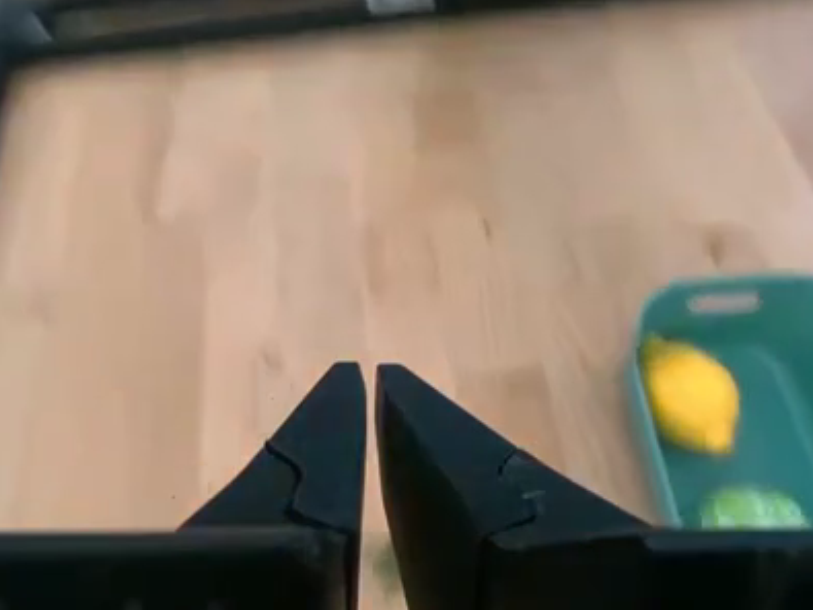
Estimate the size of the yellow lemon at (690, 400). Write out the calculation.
Physical span ~ 4.9 cm
Edge pixels: (690, 345), (690, 450)
Apparent span = 450 - 345 = 105 px
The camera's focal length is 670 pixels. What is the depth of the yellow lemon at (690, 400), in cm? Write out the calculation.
Distance from the camera = focal length * physical span / apparent span = 670 * 4.9 / 105 = 31.3 cm
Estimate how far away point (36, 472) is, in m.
0.354
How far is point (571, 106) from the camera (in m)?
0.443
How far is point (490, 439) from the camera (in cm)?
7.7
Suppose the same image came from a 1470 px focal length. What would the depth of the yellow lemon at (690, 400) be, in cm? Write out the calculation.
Distance from the camera = focal length * physical span / apparent span = 1470 * 4.9 / 105 = 68.6 cm
